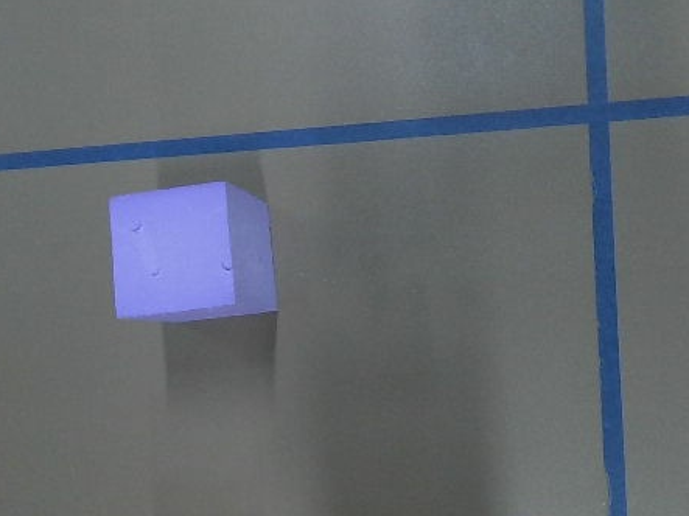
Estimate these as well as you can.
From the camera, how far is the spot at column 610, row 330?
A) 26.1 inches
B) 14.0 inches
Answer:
B
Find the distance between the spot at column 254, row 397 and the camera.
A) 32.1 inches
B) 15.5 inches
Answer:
B
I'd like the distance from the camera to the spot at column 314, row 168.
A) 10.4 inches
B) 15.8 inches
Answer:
B
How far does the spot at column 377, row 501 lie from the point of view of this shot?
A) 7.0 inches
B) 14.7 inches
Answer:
B
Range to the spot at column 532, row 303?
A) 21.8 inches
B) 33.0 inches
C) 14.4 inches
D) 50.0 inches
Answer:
C
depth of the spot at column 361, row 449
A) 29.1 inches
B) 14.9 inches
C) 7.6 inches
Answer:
B
